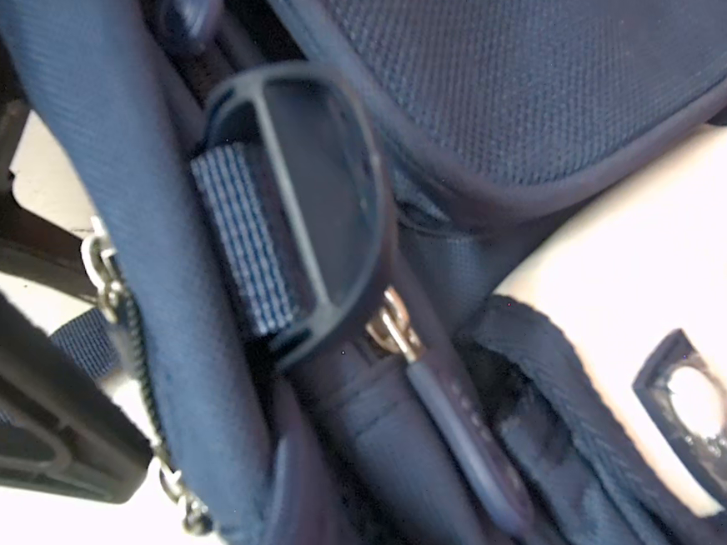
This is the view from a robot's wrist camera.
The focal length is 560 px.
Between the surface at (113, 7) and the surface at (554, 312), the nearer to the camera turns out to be the surface at (113, 7).
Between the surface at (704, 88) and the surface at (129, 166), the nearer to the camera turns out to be the surface at (129, 166).
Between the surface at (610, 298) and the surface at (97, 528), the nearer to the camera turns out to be the surface at (610, 298).
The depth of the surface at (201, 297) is 8.6cm.
